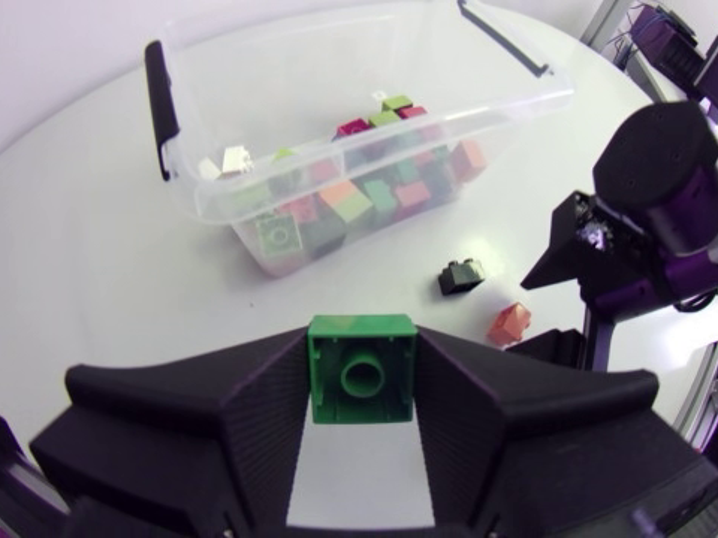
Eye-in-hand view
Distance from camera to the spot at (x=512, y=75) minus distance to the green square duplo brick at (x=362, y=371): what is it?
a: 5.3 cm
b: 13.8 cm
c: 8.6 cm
b
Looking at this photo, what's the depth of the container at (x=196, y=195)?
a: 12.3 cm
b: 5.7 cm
a
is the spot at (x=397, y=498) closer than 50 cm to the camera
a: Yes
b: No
a
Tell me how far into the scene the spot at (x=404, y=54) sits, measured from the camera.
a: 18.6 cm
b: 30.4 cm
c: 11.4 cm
b
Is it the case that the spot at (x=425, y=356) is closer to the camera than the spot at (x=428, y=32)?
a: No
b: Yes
b
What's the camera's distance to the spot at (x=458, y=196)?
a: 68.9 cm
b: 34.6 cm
b
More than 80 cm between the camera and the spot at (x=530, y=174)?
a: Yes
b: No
b
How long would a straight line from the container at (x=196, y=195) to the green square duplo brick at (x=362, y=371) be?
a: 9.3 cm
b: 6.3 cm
a
